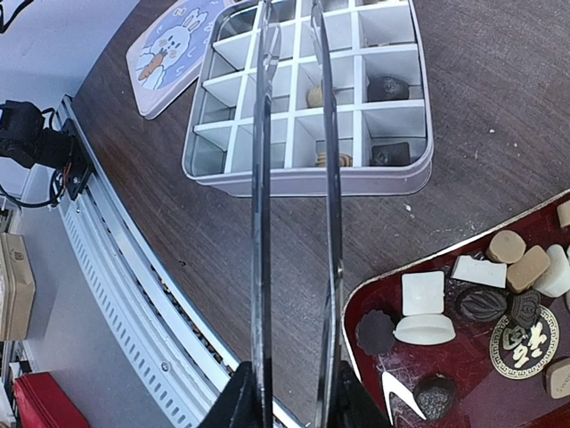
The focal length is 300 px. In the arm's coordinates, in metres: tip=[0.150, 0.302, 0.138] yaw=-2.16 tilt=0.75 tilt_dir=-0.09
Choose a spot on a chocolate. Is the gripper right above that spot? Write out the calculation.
Chocolate: pixel (482, 305)
Spot straight below the gripper: (358, 328)
Error right in the image ≈ 0.081 m
Error up in the image ≈ 0.008 m
Image right, in the arm's axes = (cos(yaw), sin(yaw)) = (cos(-2.16), sin(-2.16)) = (-0.556, -0.831)
Image up, in the arm's axes = (-sin(yaw), cos(yaw)) = (0.831, -0.556)
Move = error right · image right + error up · image up = 0.081 · (-0.556, -0.831) + 0.008 · (0.831, -0.556) = (-0.038, -0.072) m
Target = tip + move = (0.150, 0.302) + (-0.038, -0.072) = (0.112, 0.230) m
Distance to move = √((-0.038)² + (-0.072)²) = 0.081 m
Lined up (within 0.02 m)? 0.081 ≥ 0.02, so no
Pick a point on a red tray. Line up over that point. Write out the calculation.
Red tray: pixel (492, 400)
Spot straight below the gripper: (358, 328)
Error right in the image ≈ 0.096 m
Error up in the image ≈ -0.066 m
Image right, in the arm's axes = (cos(yaw), sin(yaw)) = (cos(-2.16), sin(-2.16)) = (-0.556, -0.831)
Image up, in the arm's axes = (-sin(yaw), cos(yaw)) = (0.831, -0.556)
Move = error right · image right + error up · image up = 0.096 · (-0.556, -0.831) + (-0.066) · (0.831, -0.556) = (-0.108, -0.043) m
Target = tip + move = (0.150, 0.302) + (-0.108, -0.043) = (0.042, 0.259) m
Distance to move = √((-0.108)² + (-0.043)²) = 0.116 m
Already lined up (within 0.02 m)? 0.116 ≥ 0.02, so no
